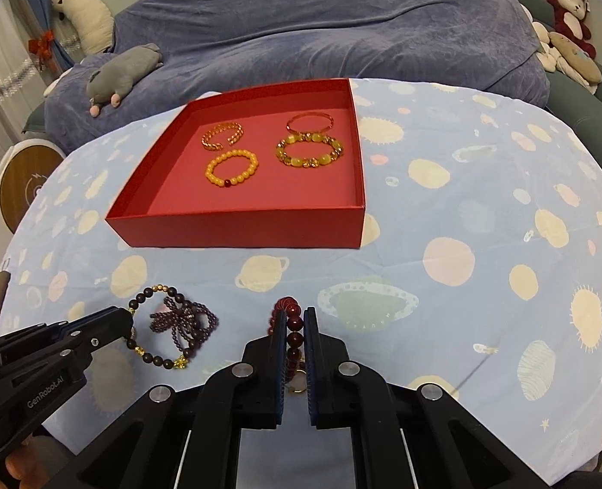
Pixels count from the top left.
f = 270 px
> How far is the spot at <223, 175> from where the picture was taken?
That's 293 mm.
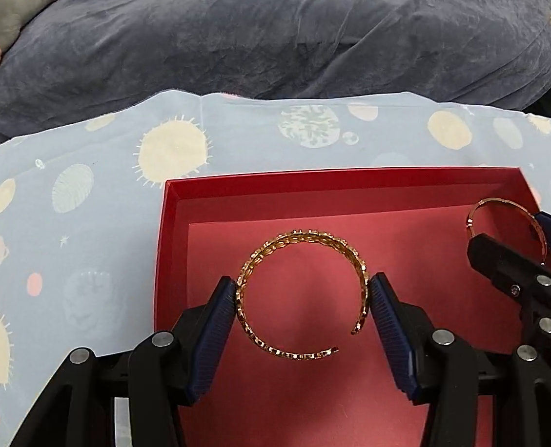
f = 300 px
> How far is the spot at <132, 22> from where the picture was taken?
That's 482 mm.
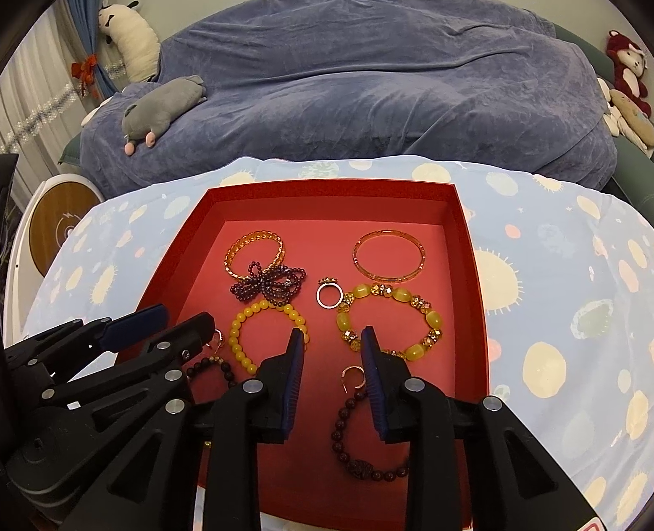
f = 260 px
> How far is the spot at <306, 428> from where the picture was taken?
That's 146 mm.
